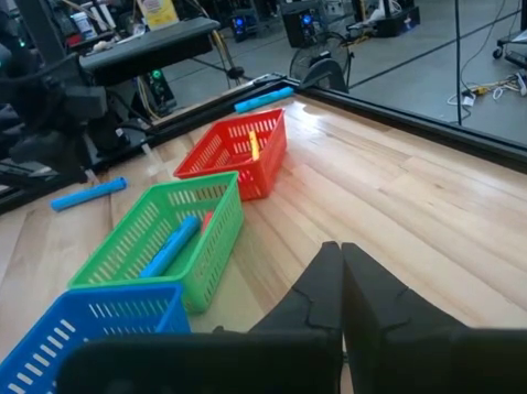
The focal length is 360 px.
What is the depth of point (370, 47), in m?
4.280
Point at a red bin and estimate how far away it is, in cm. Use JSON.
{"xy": [222, 153], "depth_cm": 52.5}
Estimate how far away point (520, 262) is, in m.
0.265
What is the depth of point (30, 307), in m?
0.377
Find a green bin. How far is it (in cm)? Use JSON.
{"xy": [172, 200], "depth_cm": 41.0}
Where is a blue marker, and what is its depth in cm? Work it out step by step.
Position in the image: (116, 185)
Edges: (52, 206), (126, 181)
Apparent size = √((126 − 52)² + (206 − 181)²) = 78 px
Physical size ≈ 12.2 cm
Depth = focal length × physical size ÷ apparent size = 360 × 12.2 ÷ 78 = 56.3 cm
